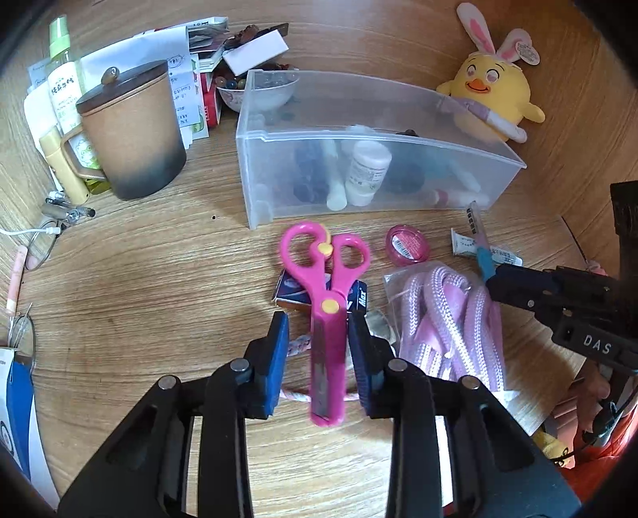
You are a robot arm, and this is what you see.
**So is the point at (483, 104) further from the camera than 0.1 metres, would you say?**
Yes.

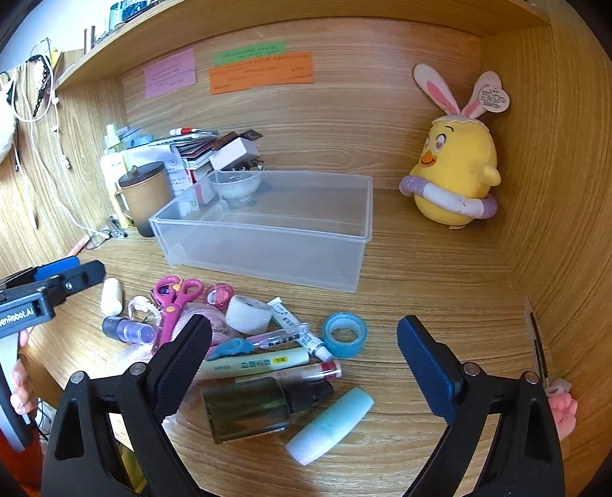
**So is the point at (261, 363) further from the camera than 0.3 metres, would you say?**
No.

